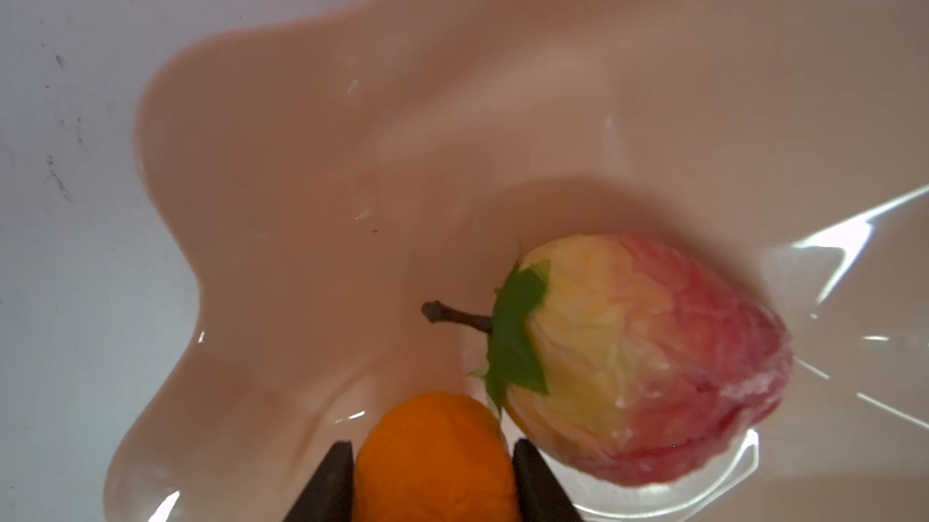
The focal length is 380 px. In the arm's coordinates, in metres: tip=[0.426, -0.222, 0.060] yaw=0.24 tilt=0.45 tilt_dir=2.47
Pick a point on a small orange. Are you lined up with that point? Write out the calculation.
Small orange: at (436, 508)
Going straight down, the gripper lands at: (420, 473)
Offset right in the picture: about 0.009 m
Offset up in the picture: about 0.008 m, ignoring height (the point only appears below the landing spot because of the viewpoint)
Picture right, in the arm's axes = (cos(yaw), sin(yaw)) = (cos(0.24), sin(0.24)) = (0.971, 0.238)
Picture up, in the arm's axes = (-sin(yaw), cos(yaw)) = (-0.238, 0.971)
Move = offset right * picture right + offset up * picture up = 0.009 * (0.971, 0.238) + 0.008 * (-0.238, 0.971) = (0.007, 0.010) m
New position = tip + move = (0.426, -0.222) + (0.007, 0.010) = (0.433, -0.212) m
Distance to move = sqrt(0.007^2 + 0.010^2) = 0.012 m
Lined up (within 0.02 m)? 0.012 < 0.02, so yes
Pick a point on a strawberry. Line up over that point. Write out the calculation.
Strawberry: at (637, 360)
Going straight down, the gripper lands at: (420, 473)
Offset right in the picture: about 0.044 m
Offset up in the picture: about 0.034 m
Picture right, in the arm's axes = (cos(yaw), sin(yaw)) = (cos(0.24), sin(0.24)) = (0.971, 0.238)
Picture up, in the arm's axes = (-sin(yaw), cos(yaw)) = (-0.238, 0.971)
Move = offset right * picture right + offset up * picture up = 0.044 * (0.971, 0.238) + 0.034 * (-0.238, 0.971) = (0.035, 0.043) m
New position = tip + move = (0.426, -0.222) + (0.035, 0.043) = (0.461, -0.179) m
Distance to move = sqrt(0.035^2 + 0.043^2) = 0.055 m
Already lined up (within 0.02 m)? 0.055 >= 0.02, so no
